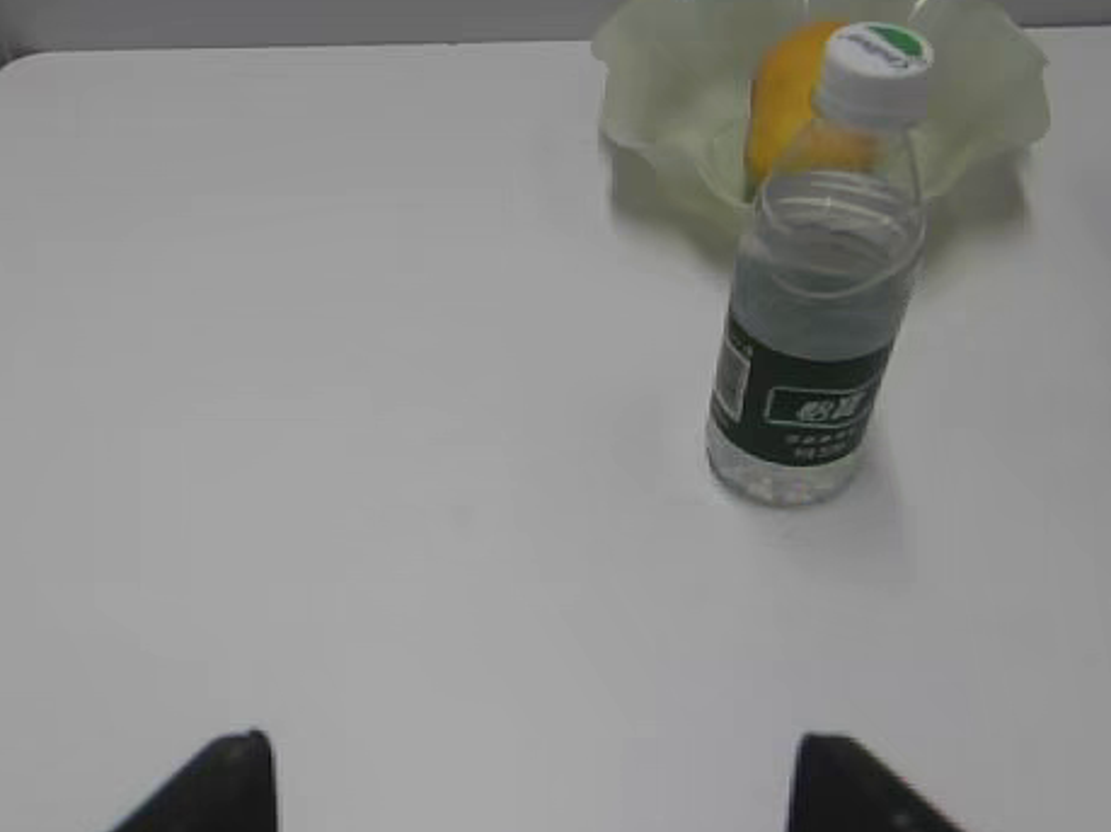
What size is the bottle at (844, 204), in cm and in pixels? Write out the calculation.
True size ≈ 16.7 cm
Endpoints: (755, 497), (899, 28)
Size in pixels = sqrt((899 - 755)^2 + (497 - 28)^2) = 491 px
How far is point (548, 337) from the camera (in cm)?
51.5
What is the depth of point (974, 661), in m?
0.400
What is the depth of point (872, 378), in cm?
40.3
